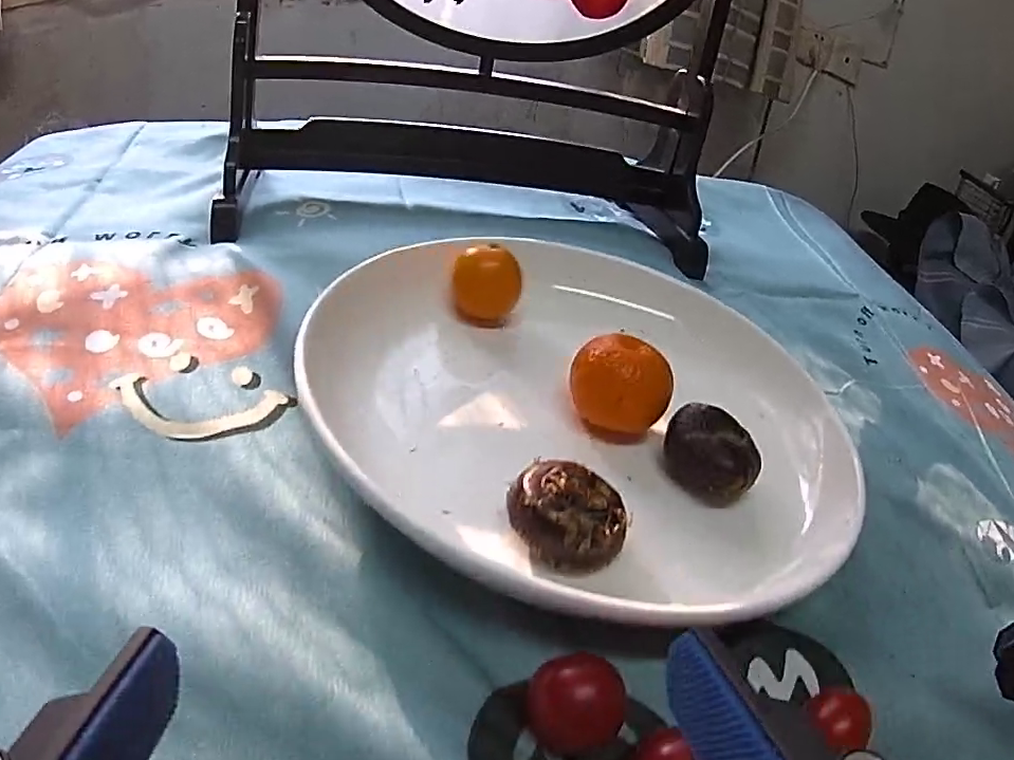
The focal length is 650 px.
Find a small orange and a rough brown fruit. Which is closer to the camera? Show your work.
Small orange: pixel (486, 284), depth ≈ 32.3 cm
Rough brown fruit: pixel (566, 514), depth ≈ 21.0 cm
Comparison: 21.0 < 32.3
Answer: rough brown fruit
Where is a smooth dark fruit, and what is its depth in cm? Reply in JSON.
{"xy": [712, 453], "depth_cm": 24.4}
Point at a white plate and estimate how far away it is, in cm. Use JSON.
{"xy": [410, 438], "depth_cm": 26.2}
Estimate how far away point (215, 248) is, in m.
0.37
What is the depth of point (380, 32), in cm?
89.2
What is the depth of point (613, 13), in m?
0.37
